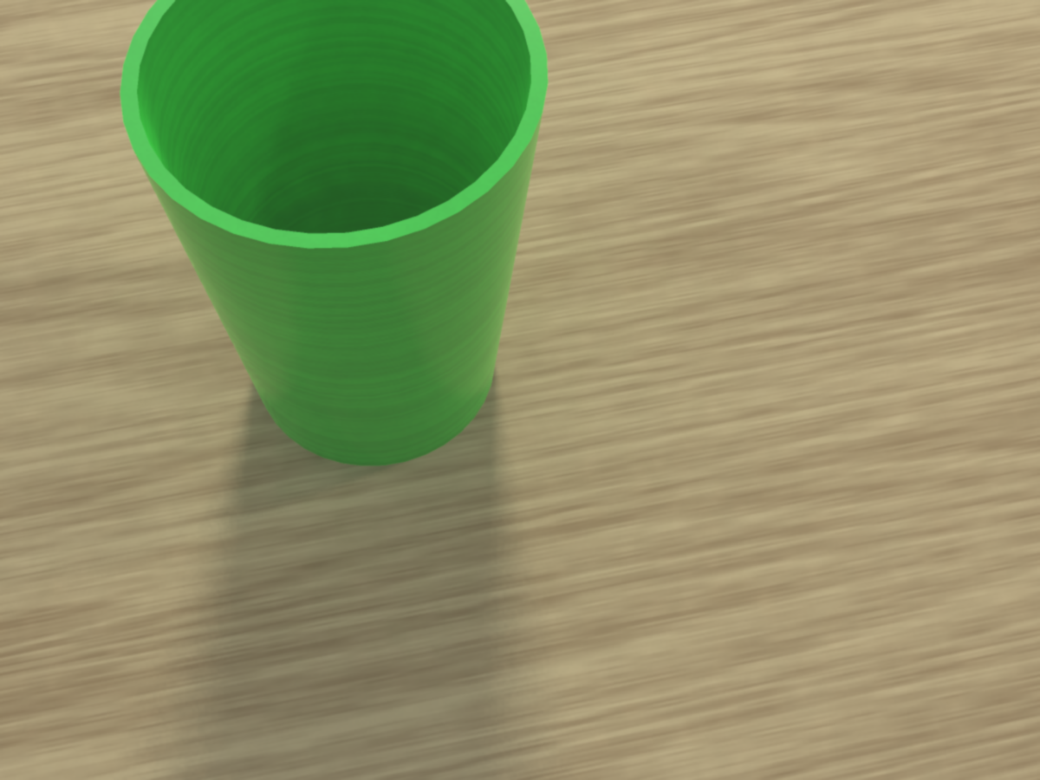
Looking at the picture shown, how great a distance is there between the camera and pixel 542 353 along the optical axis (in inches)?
16.09

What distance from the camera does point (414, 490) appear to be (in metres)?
0.391

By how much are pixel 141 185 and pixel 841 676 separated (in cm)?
20.1

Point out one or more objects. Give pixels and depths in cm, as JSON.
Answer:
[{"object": "cup", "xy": [347, 160], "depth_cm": 38.9}]

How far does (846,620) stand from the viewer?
374 mm

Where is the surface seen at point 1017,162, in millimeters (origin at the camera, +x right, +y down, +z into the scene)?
(120, -55, 435)

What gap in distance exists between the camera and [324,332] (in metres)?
0.334

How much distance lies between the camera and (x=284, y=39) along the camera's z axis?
35.9 cm

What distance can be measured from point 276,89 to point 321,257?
0.239ft

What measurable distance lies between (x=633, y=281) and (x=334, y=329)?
0.106 metres

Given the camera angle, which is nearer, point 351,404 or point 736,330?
point 351,404

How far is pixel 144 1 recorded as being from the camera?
464 millimetres

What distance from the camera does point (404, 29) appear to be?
1.178 feet

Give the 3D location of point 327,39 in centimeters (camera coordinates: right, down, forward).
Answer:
(-3.9, -7.0, 36.2)

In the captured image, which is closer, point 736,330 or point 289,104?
point 289,104

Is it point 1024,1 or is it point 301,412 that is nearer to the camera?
point 301,412

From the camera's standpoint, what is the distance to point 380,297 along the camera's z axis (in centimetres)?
32.3

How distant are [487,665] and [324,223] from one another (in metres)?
0.105
